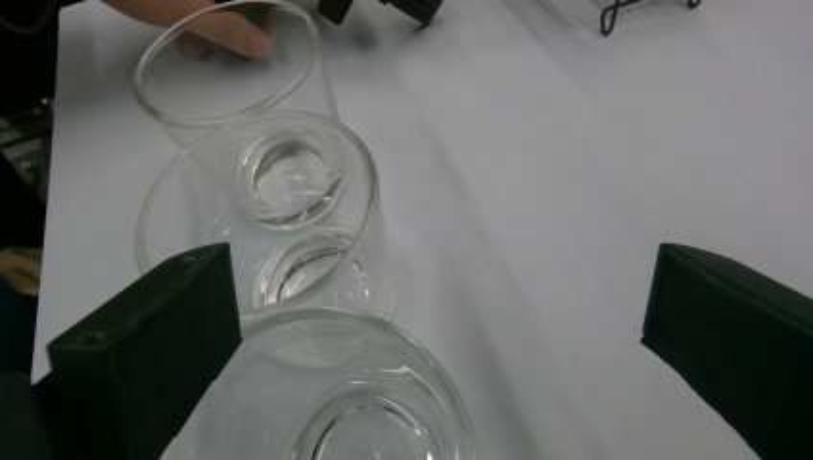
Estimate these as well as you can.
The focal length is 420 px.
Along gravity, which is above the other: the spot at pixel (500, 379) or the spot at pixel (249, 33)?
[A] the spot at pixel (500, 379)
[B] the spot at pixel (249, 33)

[B]

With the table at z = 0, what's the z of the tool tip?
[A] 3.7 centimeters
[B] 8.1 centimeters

[B]

